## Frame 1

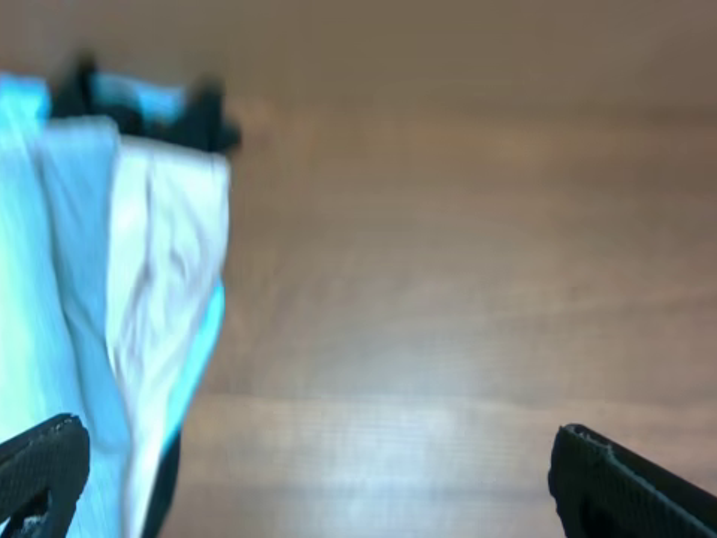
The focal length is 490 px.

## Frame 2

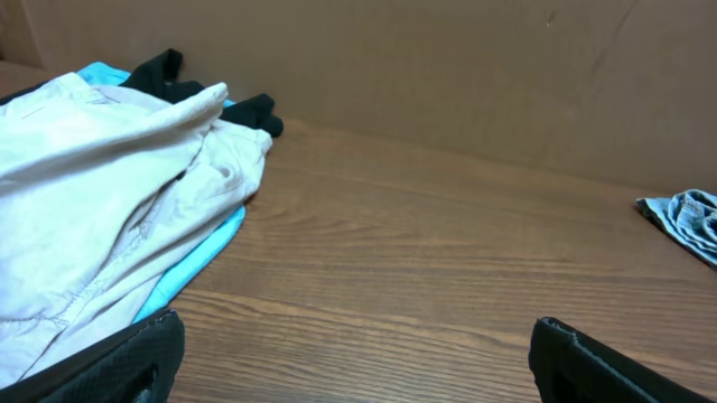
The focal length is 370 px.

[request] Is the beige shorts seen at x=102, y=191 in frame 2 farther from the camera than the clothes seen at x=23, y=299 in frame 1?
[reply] nope
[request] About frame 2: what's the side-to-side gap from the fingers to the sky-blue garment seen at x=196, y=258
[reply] 0.134 m to the left
